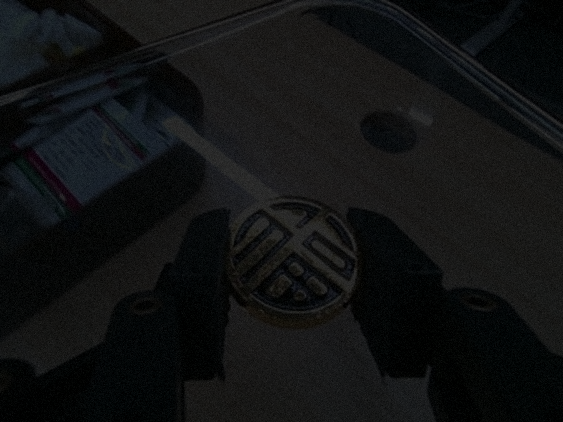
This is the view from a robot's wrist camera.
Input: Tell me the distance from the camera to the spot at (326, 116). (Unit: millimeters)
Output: 342
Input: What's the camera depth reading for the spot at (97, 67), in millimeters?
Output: 249
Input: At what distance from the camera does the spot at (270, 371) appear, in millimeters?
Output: 222
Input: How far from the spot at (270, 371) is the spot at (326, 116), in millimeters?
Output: 218
